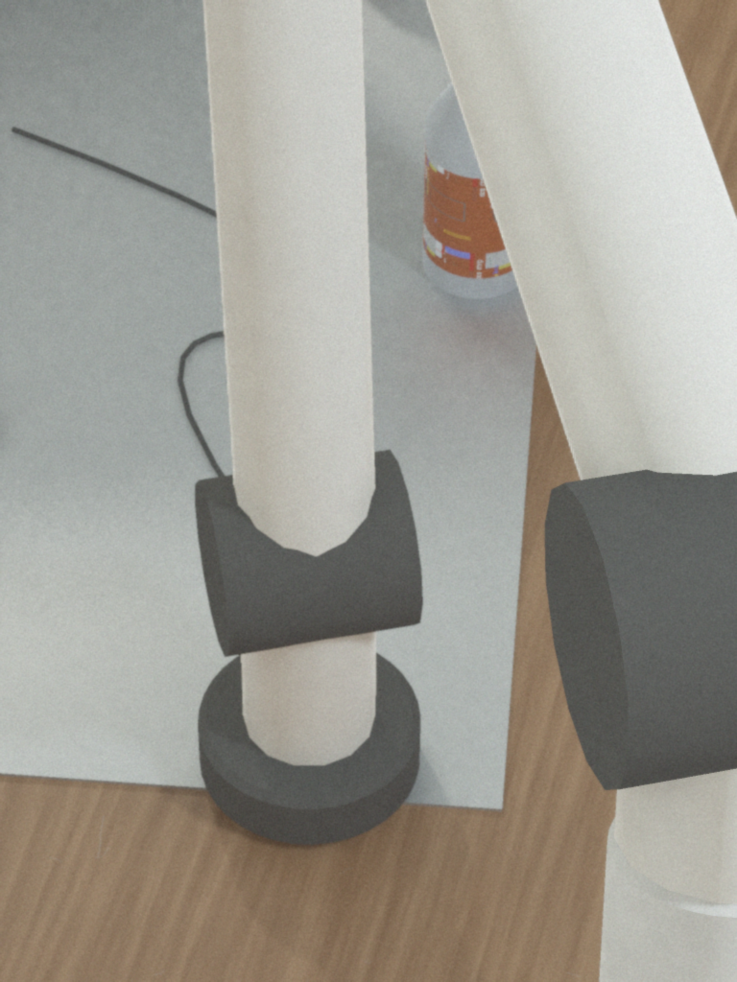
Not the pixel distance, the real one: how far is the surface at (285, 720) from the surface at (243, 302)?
roughly 24 cm
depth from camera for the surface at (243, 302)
roughly 135 cm
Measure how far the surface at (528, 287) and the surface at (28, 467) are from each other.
roughly 85 cm
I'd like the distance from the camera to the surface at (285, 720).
roughly 151 cm
